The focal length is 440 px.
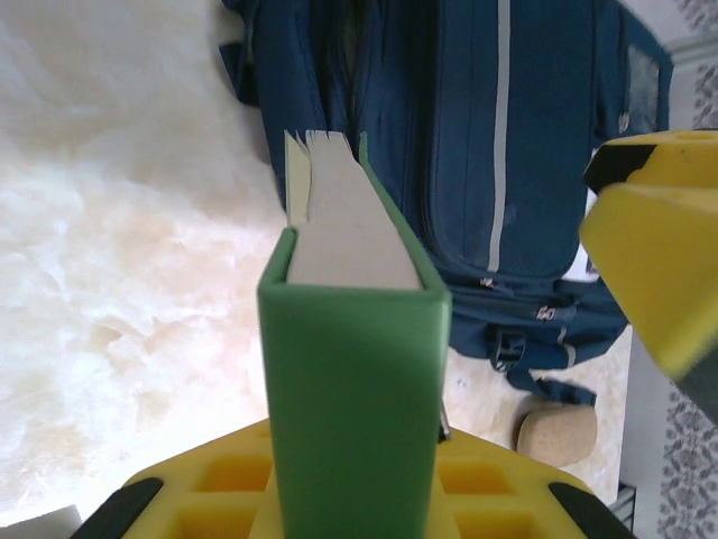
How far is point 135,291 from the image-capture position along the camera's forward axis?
8.84 inches

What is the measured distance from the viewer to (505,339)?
0.36 m

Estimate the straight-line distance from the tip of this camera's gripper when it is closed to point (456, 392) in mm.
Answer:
330

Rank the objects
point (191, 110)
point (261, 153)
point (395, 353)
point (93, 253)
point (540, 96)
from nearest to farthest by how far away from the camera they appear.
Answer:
point (395, 353)
point (93, 253)
point (191, 110)
point (261, 153)
point (540, 96)

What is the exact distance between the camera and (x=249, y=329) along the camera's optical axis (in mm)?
266

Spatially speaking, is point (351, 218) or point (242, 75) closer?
point (351, 218)

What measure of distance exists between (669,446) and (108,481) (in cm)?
80.8

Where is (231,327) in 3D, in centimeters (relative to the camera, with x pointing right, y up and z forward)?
(-7.0, -3.2, 25.9)

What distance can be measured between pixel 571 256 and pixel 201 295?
0.27m

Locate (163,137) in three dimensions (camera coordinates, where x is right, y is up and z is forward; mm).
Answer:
(-99, 71, 229)

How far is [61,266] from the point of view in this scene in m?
0.20

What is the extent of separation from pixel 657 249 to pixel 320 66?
19.3 cm

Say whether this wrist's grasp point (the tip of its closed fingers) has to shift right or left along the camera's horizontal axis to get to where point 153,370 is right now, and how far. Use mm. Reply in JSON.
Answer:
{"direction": "left", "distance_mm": 106}

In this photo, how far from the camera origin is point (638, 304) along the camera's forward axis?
95 mm

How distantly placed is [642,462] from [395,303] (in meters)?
0.89

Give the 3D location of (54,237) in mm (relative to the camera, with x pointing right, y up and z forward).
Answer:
(-137, 16, 201)

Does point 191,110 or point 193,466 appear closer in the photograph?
point 193,466

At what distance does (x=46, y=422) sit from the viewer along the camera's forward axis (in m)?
0.20

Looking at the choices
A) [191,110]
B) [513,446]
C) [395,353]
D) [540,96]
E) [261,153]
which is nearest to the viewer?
[395,353]

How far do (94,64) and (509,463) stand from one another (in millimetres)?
240

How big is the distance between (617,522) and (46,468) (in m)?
0.24

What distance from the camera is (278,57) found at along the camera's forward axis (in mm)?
226

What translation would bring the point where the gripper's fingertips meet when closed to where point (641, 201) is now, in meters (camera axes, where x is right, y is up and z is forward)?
(0.063, 0.050, 0.002)

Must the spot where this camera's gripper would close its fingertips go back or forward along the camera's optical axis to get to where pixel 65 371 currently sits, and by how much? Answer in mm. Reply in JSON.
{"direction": "forward", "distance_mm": 113}

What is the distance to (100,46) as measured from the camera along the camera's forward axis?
20.9 centimetres

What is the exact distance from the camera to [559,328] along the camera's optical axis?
1.277 feet

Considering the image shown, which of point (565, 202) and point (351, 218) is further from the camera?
point (565, 202)
